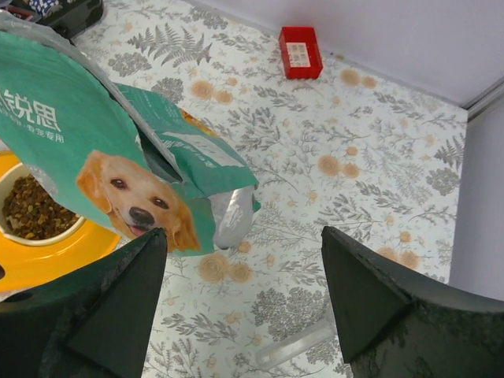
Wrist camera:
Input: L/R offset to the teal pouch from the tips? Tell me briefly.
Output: 8.4 cm to the left to line up with the teal pouch.
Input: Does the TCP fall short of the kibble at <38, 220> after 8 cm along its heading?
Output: Yes.
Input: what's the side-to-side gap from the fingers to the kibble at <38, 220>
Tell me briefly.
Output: Probably 27.6 cm to the left.
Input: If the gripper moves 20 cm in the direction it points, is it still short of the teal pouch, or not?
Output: No.
